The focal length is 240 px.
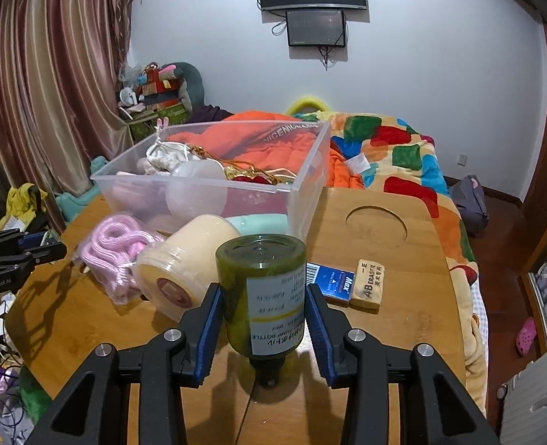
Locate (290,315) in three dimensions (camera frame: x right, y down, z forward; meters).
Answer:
(0.008, 0.041, 0.098)

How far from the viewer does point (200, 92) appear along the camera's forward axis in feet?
5.36

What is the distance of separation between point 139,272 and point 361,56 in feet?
5.87

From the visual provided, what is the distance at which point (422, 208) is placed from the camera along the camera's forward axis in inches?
9.87

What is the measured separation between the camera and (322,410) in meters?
0.11

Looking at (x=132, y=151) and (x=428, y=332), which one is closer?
(x=428, y=332)

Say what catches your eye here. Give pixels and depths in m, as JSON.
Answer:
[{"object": "dark green pump bottle", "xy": [262, 284], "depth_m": 0.092}, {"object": "AB eraser", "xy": [369, 284], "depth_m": 0.167}]

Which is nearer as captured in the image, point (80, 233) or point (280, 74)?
point (80, 233)

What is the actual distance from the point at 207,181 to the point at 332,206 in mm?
151

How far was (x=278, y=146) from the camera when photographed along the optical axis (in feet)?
0.96

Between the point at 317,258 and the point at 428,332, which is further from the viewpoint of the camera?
the point at 317,258

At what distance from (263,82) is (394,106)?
39.29 inches

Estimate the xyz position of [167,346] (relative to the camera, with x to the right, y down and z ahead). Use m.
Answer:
(-0.034, 0.040, 0.064)

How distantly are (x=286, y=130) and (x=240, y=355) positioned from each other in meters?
0.25

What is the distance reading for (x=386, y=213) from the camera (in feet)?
0.82

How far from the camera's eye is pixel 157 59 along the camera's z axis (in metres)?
1.58

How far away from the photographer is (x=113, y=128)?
4.961 ft

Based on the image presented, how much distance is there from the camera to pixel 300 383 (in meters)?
0.12
